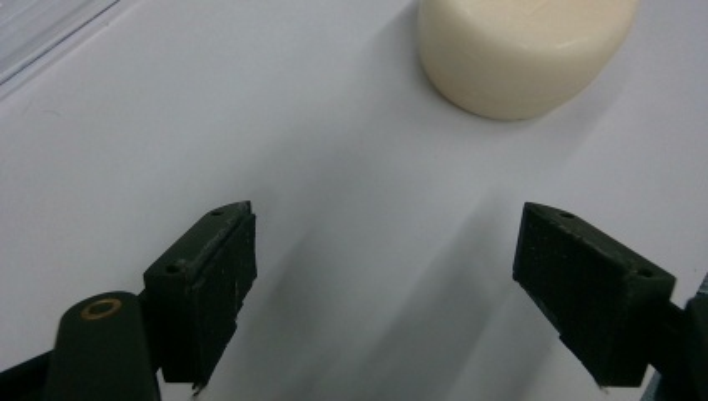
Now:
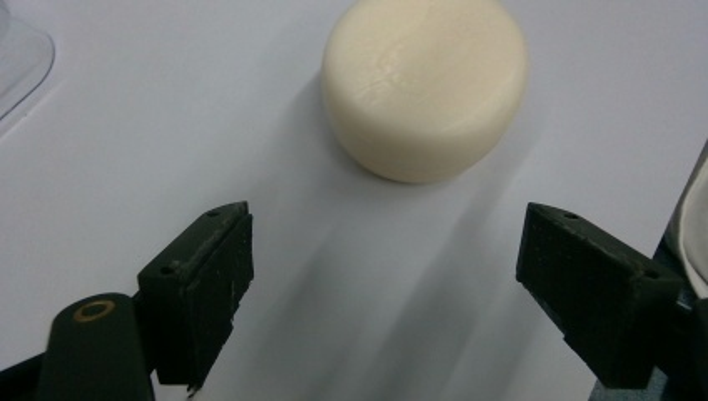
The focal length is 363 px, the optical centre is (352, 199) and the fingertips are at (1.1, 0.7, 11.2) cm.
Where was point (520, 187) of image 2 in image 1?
[600, 139]
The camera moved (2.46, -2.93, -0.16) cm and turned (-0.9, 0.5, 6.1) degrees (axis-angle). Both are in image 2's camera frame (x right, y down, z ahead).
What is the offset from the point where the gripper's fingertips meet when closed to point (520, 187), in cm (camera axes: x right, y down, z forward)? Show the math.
Same point in image 1: (600, 139)
Lens distortion: small
Without the rotation = (600, 139) rotated by (0.9, -0.5, -6.1) degrees = (588, 108)
Shift in y = 108 - 187 = -79 px
Pixels from centre = 108 - 199 = -91 px
Depth = (focal length * move down - pixels from centre * move ahead) / shift = (363 * (-2.93) - (-91) * (-0.16)) / (-79) = (-1063.59 - 14.56) / (-79) = -1078.15 / (-79) = 13.6 cm
Right of the camera = (x - centre x) * depth / focal length = (520 - 352) * 13.6 / 363 = 6.3 cm
Down from the camera = (y - centre y) * depth / focal length = (187 - 199) * 13.6 / 363 = -0.4 cm
Offset = (right, down, depth) - fingertips = (6.3, -0.4, 13.6) - (1.1, 0.7, 11.2) = (5.2, -1.1, 2.4) cm
Between the fingers? no
